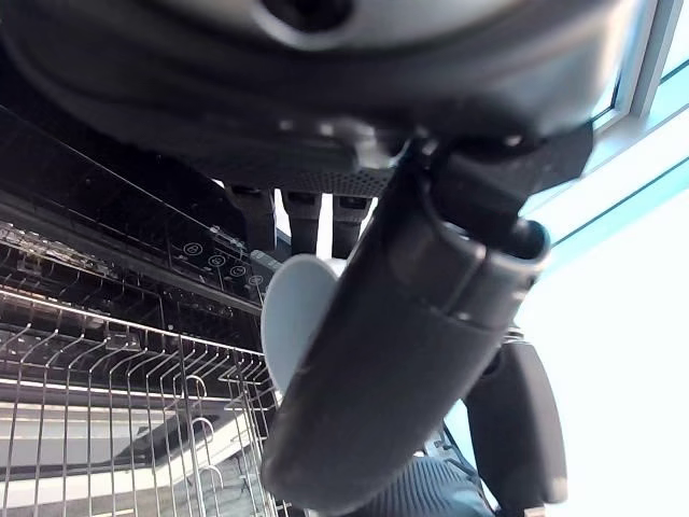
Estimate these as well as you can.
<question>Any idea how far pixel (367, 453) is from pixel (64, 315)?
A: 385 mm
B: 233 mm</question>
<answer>A</answer>
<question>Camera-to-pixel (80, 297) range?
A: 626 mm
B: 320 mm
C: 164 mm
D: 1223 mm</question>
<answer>B</answer>
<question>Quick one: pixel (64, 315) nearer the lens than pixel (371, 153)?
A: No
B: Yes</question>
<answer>A</answer>
